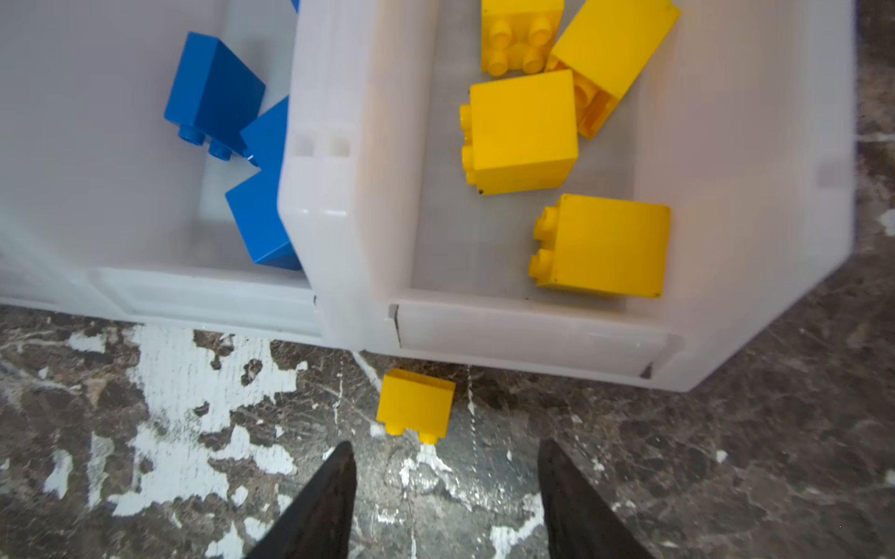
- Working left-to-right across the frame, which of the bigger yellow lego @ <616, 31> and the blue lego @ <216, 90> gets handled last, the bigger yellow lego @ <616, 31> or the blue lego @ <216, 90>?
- the bigger yellow lego
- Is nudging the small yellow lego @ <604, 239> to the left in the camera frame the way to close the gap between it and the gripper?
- yes
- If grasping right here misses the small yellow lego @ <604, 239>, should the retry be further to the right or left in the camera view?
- right
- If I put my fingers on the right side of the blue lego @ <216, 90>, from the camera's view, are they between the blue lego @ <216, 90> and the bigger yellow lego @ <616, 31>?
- yes
